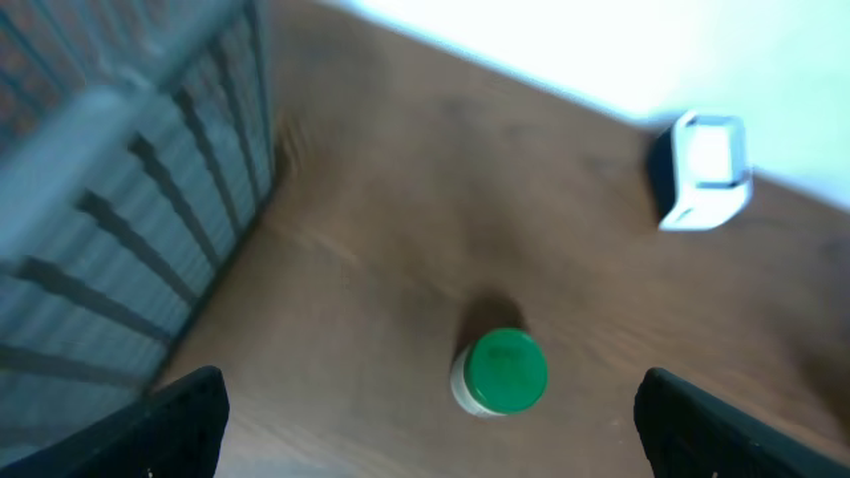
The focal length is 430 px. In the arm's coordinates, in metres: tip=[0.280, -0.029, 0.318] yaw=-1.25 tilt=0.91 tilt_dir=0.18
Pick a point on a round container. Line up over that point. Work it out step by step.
Round container: at (500, 376)
Spot straight below the gripper: (361, 427)
Gap right in the picture ≈ 0.104 m
Gap up in the picture ≈ 0.038 m
Picture right, in the arm's axes = (cos(yaw), sin(yaw)) = (cos(-1.25), sin(-1.25)) = (0.315, -0.949)
Picture up, in the arm's axes = (-sin(yaw), cos(yaw)) = (0.949, 0.315)
Move = gap right × picture right + gap up × picture up = 0.104 × (0.315, -0.949) + 0.038 × (0.949, 0.315) = (0.069, -0.087) m
Target = tip + move = (0.280, -0.029) + (0.069, -0.087) = (0.349, -0.116) m
Length of the move = √(0.069² + (-0.087)²) = 0.111 m
Lined up before moving (within 0.02 m)? 0.111 ≥ 0.02, so no
